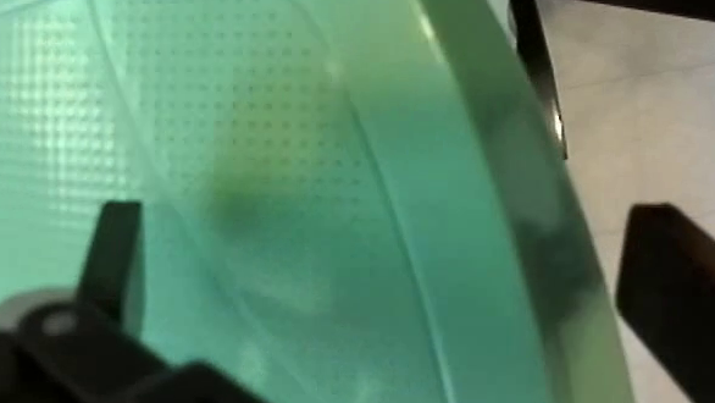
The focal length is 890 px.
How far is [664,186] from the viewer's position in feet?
4.432

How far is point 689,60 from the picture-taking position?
4.280ft

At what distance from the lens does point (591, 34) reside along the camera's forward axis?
126.9cm

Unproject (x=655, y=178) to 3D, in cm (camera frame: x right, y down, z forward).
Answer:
(41.3, -3.5, 134.4)

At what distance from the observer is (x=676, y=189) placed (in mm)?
1355

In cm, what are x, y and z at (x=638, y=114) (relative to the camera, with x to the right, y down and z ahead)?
(38.3, -12.4, 131.1)

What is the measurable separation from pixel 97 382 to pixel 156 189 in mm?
88

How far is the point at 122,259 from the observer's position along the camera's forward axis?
13.2cm

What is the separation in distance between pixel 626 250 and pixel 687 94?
48.15 inches

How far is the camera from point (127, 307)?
132mm

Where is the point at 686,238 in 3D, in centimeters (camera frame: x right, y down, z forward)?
(5.1, 0.5, 15.3)

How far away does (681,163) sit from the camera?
4.404 ft

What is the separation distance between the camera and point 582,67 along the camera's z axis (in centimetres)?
127.8

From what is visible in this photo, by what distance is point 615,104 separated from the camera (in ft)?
4.267
